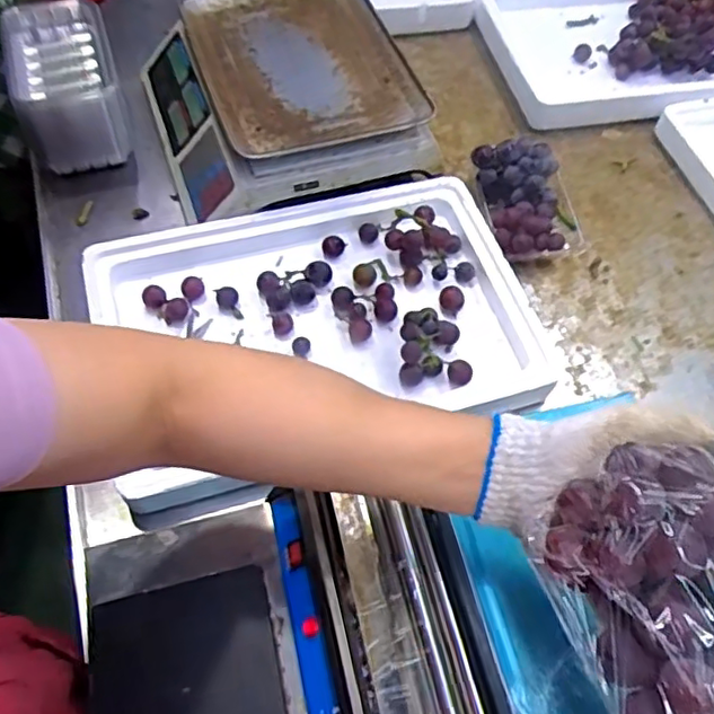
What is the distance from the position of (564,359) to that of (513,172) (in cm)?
25.1

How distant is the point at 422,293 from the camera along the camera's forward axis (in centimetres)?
78.5

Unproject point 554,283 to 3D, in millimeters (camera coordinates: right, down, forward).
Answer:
(237, -88, 823)

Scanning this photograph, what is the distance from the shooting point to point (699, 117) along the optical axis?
0.97 m

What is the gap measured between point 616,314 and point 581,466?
1.609 feet

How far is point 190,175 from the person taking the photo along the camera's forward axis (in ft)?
2.85

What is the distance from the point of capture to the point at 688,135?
38.59 inches

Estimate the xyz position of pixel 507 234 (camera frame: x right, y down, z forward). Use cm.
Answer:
(17.7, -14.5, 80.7)

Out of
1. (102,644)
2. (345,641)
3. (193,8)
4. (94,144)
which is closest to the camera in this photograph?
(345,641)

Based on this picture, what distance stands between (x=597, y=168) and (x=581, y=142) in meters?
0.06

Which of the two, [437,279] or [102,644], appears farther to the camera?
[437,279]

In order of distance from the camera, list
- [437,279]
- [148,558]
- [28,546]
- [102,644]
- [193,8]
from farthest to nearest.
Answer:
[28,546] → [193,8] → [437,279] → [148,558] → [102,644]

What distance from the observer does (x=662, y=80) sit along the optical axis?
3.444 feet

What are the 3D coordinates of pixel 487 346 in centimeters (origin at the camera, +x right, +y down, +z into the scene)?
(14.1, -1.1, 74.1)

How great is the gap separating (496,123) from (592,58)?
20.1cm

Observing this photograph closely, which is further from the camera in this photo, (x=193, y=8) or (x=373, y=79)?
(x=193, y=8)

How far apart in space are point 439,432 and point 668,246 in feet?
2.06

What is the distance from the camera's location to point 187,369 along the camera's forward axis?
1.225ft

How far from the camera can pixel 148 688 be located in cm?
47.4

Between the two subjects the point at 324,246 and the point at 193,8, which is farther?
the point at 193,8

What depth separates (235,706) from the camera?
47.1cm

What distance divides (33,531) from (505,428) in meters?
1.30

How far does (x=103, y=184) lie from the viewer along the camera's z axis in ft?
2.97
